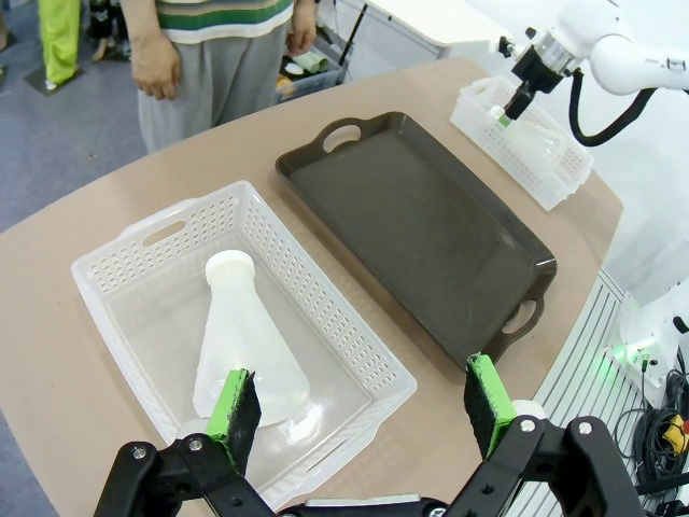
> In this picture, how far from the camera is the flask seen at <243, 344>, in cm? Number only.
33.2
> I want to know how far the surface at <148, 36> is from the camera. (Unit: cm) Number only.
55.8
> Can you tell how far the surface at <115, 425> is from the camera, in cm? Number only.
32.0
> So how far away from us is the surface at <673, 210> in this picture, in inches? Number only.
42.8
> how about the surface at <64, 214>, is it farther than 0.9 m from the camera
no
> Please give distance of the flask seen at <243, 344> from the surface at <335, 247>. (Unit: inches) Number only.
8.0
